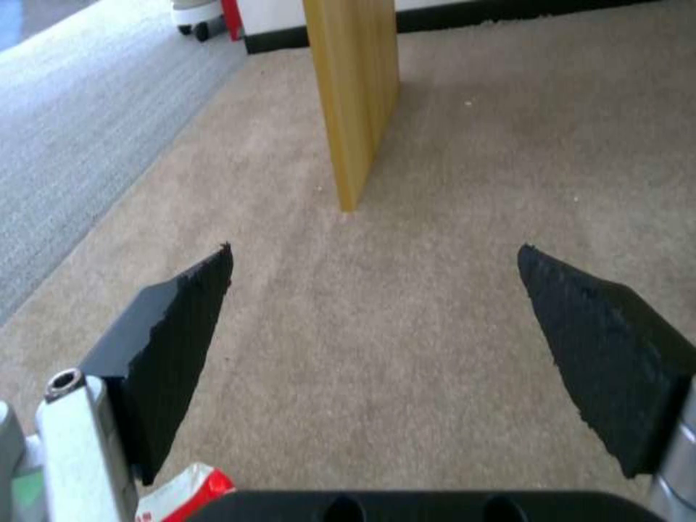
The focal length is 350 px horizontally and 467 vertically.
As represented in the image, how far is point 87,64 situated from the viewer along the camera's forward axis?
1702 millimetres

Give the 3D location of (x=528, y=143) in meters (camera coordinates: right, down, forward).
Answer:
(0.317, -0.154, 0.620)

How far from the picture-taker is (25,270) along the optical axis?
2.309ft

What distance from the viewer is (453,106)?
74.7 centimetres

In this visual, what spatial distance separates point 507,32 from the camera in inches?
36.19

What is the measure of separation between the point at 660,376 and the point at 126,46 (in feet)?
7.240

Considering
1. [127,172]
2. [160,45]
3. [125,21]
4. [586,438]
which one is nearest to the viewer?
[586,438]

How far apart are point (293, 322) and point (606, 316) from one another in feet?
1.410

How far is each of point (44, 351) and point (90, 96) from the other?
3.697 ft

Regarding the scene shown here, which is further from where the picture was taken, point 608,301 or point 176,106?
point 176,106

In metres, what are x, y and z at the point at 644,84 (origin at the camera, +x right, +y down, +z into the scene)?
(0.546, -0.243, 0.650)

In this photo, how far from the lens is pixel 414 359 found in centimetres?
41.9

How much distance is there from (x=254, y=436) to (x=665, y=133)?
699 mm

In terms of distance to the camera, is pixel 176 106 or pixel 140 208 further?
pixel 176 106

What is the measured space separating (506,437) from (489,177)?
34.3 cm

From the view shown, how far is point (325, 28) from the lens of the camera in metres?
0.458

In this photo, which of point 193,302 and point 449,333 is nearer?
point 193,302

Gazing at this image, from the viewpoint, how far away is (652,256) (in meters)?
0.434

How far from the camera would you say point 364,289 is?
499 mm

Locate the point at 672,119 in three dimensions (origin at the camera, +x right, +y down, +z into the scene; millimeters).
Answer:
(530, -171, 576)

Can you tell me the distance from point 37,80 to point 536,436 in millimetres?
2284

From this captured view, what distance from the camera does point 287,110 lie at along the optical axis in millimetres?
907

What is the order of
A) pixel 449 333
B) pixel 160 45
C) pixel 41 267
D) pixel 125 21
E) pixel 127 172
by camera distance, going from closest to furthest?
pixel 449 333 < pixel 41 267 < pixel 127 172 < pixel 160 45 < pixel 125 21
